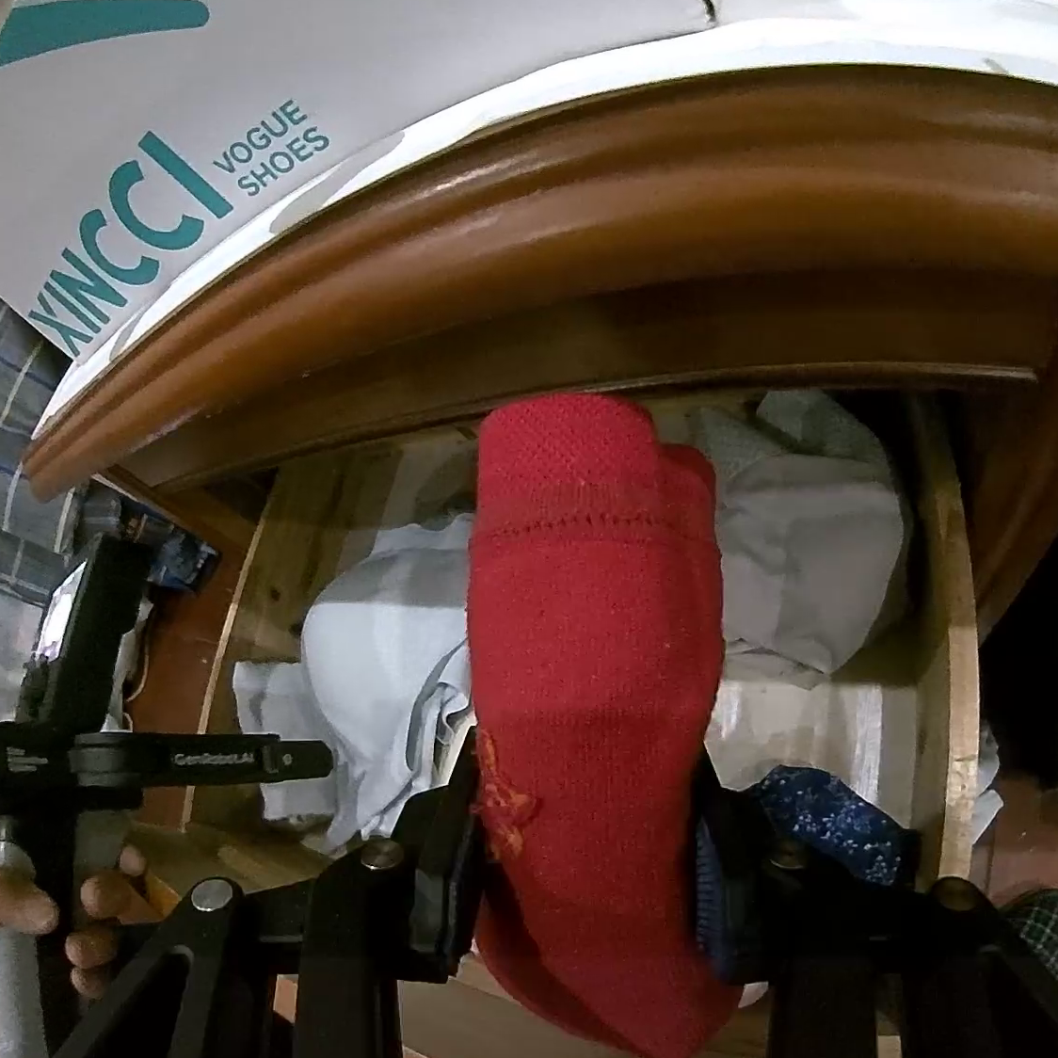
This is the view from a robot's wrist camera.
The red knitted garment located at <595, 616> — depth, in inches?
3.6 inches
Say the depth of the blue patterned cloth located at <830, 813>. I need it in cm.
18.4 centimetres
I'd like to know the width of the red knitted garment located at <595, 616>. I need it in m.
0.039 metres
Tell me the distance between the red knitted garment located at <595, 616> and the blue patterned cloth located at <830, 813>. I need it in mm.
147 millimetres
